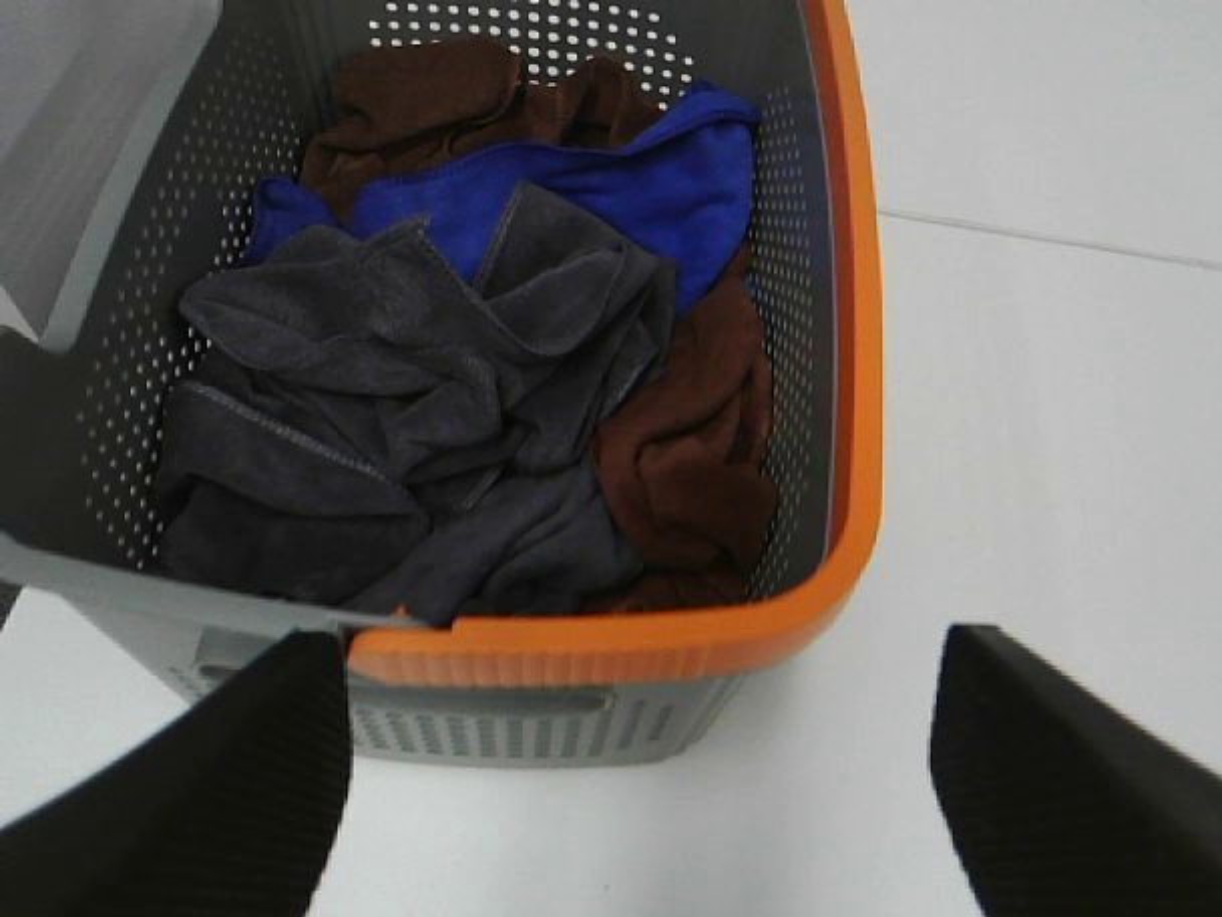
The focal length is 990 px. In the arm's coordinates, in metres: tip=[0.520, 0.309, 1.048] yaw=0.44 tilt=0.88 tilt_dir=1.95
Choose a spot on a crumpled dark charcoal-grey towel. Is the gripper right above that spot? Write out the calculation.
Crumpled dark charcoal-grey towel: pixel (413, 413)
Spot straight below the gripper: (557, 914)
Gap right in the picture ≈ -0.068 m
Gap up in the picture ≈ 0.172 m
Picture right, in the arm's axes = (cos(yaw), sin(yaw)) = (cos(0.44), sin(0.44)) = (0.905, 0.426)
Picture up, in the arm's axes = (-sin(yaw), cos(yaw)) = (-0.426, 0.905)
Move = gap right × picture right + gap up × picture up = -0.068 × (0.905, 0.426) + 0.172 × (-0.426, 0.905) = (-0.135, 0.127) m
Goal = tip + move = (0.520, 0.309) + (-0.135, 0.127) = (0.385, 0.436) m
Length of the move = √((-0.135)² + 0.127²) = 0.185 m
Lined up (within 0.02 m)? 0.185 ≥ 0.02, so no
